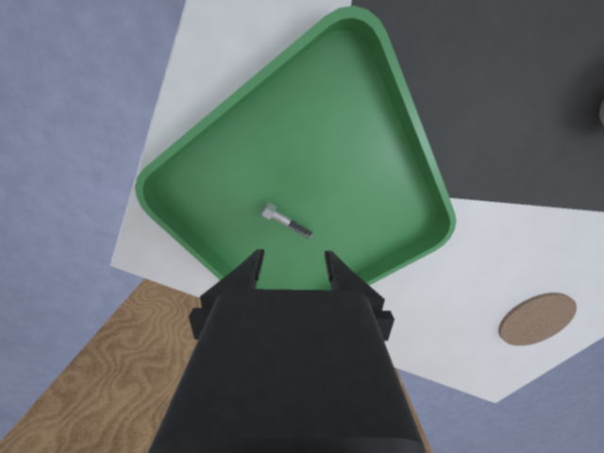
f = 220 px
(1) is it lined up with the tray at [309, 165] within 0.9 inches or not
Write 1 for yes and 0 for no.
Solution: 0
(2) Compute the left/right, up/down and forward/back components of the move to the bolt, in the hand frame. (in inches)
Solution: left by 0.4 inches / up by 0.2 inches / forward by 1.7 inches
(3) How much higher or lower than the tool line is the surface at [511, 27], as seen by the wrist camera in inches?
Solution: up by 5.5 inches
